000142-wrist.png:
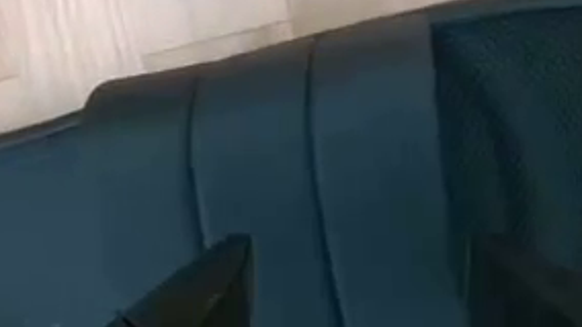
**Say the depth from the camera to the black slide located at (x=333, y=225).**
From where the picture was taken, the black slide located at (x=333, y=225) is about 12.3 centimeters away.

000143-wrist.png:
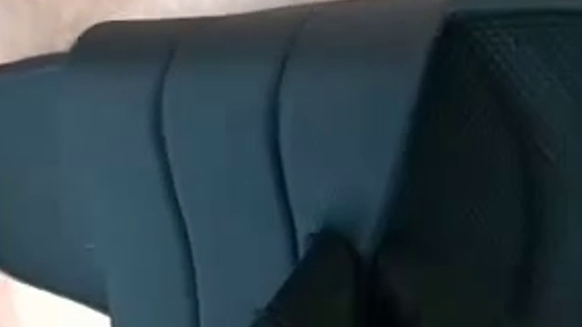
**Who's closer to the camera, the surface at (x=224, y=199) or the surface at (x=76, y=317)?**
Of the two, the surface at (x=224, y=199) and the surface at (x=76, y=317), the one nearest the camera is the surface at (x=224, y=199).

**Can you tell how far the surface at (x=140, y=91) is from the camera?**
By my estimate, the surface at (x=140, y=91) is 13.1 centimeters from the camera.

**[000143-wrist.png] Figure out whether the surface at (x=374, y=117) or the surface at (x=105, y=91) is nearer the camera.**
The surface at (x=105, y=91) and the surface at (x=374, y=117) differ in depth, and the closer of them is the surface at (x=374, y=117).

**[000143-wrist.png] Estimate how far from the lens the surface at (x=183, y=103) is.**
Seen from the camera, the surface at (x=183, y=103) lies at a depth of 12.6 centimeters.

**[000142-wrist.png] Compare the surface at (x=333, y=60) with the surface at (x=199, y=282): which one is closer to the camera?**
Between the surface at (x=333, y=60) and the surface at (x=199, y=282), the one closer to the camera is the surface at (x=199, y=282).

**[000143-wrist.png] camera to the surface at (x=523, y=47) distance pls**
The surface at (x=523, y=47) lies at roughly 12.1 centimeters from the camera.

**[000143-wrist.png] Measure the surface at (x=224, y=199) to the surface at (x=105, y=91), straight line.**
Taking depth into account, the surface at (x=224, y=199) and the surface at (x=105, y=91) are 3.5 centimeters apart.

